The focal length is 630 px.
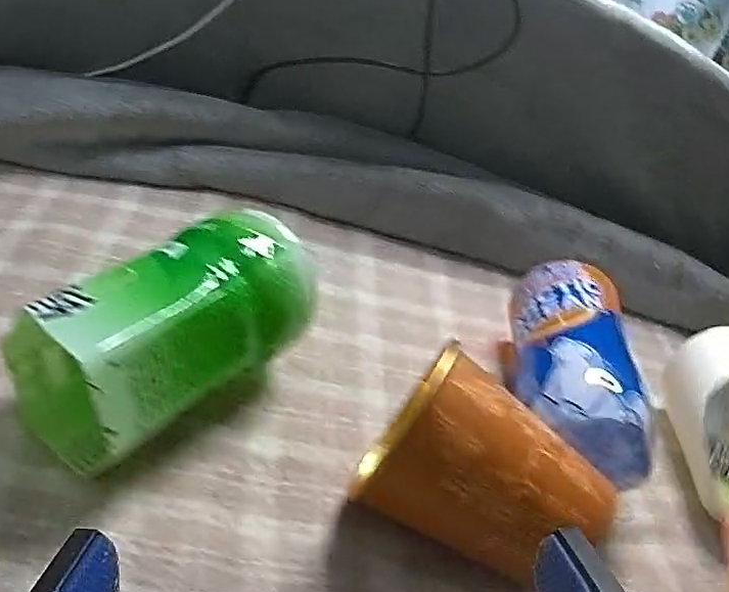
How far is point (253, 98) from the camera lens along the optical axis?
39.6cm

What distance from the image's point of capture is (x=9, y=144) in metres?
0.327

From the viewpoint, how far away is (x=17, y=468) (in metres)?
0.192

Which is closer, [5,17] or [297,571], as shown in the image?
[297,571]

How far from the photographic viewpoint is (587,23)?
375 mm

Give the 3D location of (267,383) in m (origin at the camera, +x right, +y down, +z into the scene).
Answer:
(-0.042, 0.038, 0.271)

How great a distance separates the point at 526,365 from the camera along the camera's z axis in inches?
11.33

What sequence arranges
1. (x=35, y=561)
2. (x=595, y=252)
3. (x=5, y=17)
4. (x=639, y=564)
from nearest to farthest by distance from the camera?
(x=35, y=561) → (x=639, y=564) → (x=5, y=17) → (x=595, y=252)

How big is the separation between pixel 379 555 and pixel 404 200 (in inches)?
9.39

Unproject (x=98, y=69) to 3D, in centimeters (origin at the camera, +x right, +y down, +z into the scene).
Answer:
(-17.2, -15.4, 37.2)

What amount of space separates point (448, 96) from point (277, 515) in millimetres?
295

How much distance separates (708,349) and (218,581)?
0.290 meters

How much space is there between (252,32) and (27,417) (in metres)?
0.274

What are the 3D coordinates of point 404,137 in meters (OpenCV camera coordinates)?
(0.027, -0.108, 0.418)

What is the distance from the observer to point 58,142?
0.337 meters

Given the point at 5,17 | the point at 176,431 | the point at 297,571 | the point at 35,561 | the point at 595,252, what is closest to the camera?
the point at 35,561

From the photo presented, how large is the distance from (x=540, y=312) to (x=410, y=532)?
0.444 ft

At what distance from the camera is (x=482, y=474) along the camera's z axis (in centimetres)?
19.9

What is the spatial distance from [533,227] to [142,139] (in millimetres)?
258

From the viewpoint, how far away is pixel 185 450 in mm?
227

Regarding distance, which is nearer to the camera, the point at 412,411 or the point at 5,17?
the point at 412,411

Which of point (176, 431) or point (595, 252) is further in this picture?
point (595, 252)

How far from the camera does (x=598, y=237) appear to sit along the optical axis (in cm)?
43.1
